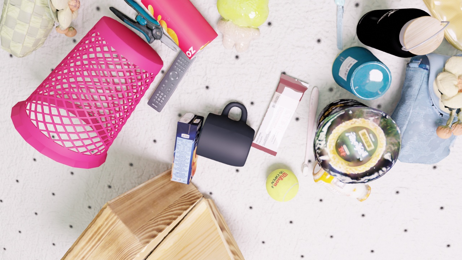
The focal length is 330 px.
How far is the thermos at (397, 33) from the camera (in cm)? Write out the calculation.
Opposite edges: (360, 18), (440, 44)
Real size across the line of sight ≈ 11.7 cm
Size in the image = √((440 - 360)² + (44 - 18)²) = 84 px
Distance = focal length · real size / size in the image = 330 · 11.7 / 84 = 46.0 cm
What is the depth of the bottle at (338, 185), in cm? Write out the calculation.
Opposite edges: (312, 171), (368, 196)
Real size across the line of sight ≈ 11.8 cm
Size in the image = √((368 - 312)² + (196 - 171)²) = 61 px
Distance = focal length · real size / size in the image = 330 · 11.8 / 61 = 63.8 cm
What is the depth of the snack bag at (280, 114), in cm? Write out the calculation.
Opposite edges: (295, 78), (264, 151)
Real size across the line of sight ≈ 15.4 cm
Size in the image = √((295 - 264)² + (151 - 78)²) = 79 px
Distance = focal length · real size / size in the image = 330 · 15.4 / 79 = 64.3 cm
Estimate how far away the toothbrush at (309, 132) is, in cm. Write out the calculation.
Opposite edges: (317, 87), (306, 175)
Real size across the line of sight ≈ 17.3 cm
Size in the image = √((317 - 306)² + (175 - 87)²) = 89 px
Distance = focal length · real size / size in the image = 330 · 17.3 / 89 = 64.1 cm
